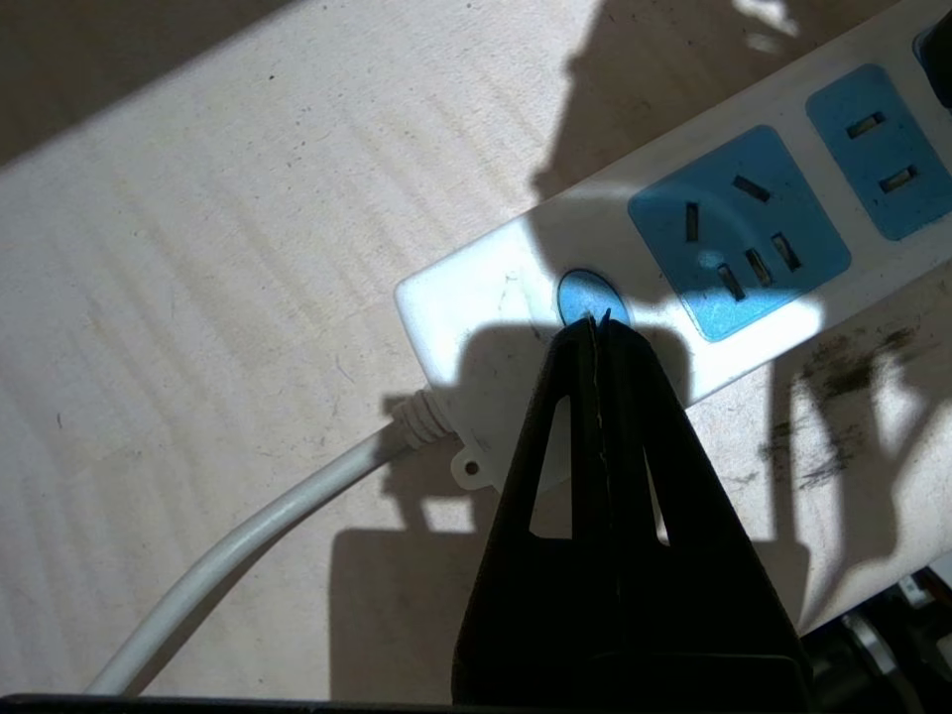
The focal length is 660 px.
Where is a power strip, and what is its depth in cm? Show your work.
Pixel: (783, 209)
Opposite edges: (673, 130), (793, 346)
Size in the image = sqrt((793 - 673)**2 + (346 - 130)**2) = 247 px
Actual size ~ 5.7 cm
Depth = focal length * actual size / size in the image = 660 * 5.7 / 247 = 15.2 cm
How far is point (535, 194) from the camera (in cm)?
18.8
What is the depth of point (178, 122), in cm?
19.5
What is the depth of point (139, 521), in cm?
19.3
